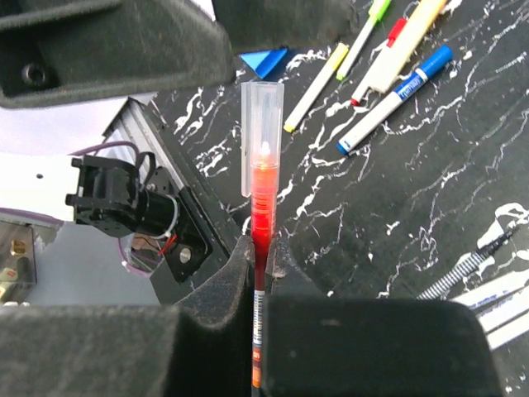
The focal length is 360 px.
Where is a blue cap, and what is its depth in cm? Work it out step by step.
Pixel: (442, 55)
Opposite edges: (424, 72), (450, 50)
Apparent size = sqrt((450 - 424)^2 + (72 - 50)^2) = 34 px
Physical size: about 3.1 cm
Depth = focal length * physical size / apparent size = 360 * 3.1 / 34 = 32.8 cm
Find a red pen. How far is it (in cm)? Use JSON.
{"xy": [262, 94], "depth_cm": 12.1}
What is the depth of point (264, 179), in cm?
13.2
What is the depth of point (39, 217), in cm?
69.7
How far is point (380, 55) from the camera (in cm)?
39.2
